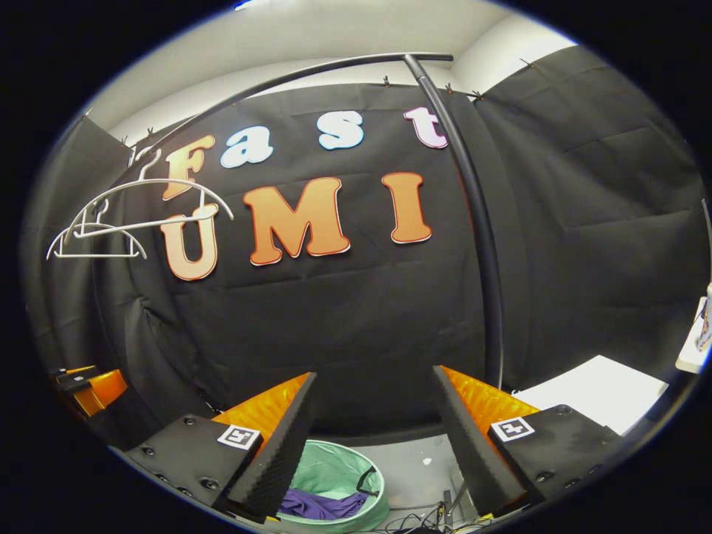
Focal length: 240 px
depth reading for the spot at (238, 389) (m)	0.852
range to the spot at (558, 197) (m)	0.891
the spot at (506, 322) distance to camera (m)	0.898
